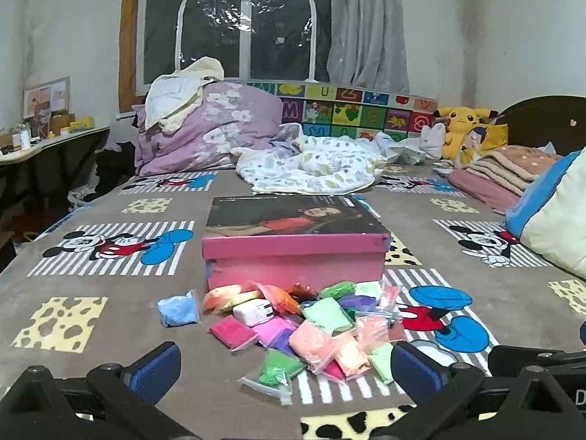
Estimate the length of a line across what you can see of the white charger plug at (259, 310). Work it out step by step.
Real size ≈ 5.1 cm
Opposite edges: (237, 318), (272, 306)
Size in pixels = √((272 − 237)² + (318 − 306)²) = 37 px
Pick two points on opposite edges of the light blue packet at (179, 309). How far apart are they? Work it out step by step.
Real size ≈ 4.3 cm
Opposite edges: (175, 295), (184, 325)
Size in pixels = √((184 − 175)² + (325 − 295)²) = 31 px
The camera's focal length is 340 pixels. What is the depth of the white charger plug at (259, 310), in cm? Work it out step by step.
Depth = focal length × real size / size in pixels = 340 × 5.1 / 37 = 46.9 cm
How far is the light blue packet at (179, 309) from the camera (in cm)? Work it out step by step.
Depth = focal length × real size / size in pixels = 340 × 4.3 / 31 = 47.2 cm
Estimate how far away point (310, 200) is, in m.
0.643
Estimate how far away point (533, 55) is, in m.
1.229
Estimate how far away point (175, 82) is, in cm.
140.6
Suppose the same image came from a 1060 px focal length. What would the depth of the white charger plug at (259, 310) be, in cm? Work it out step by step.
Depth = focal length × real size / size in pixels = 1060 × 5.1 / 37 = 146.1 cm
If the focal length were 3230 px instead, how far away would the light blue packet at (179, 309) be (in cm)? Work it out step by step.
Depth = focal length × real size / size in pixels = 3230 × 4.3 / 31 = 448.0 cm
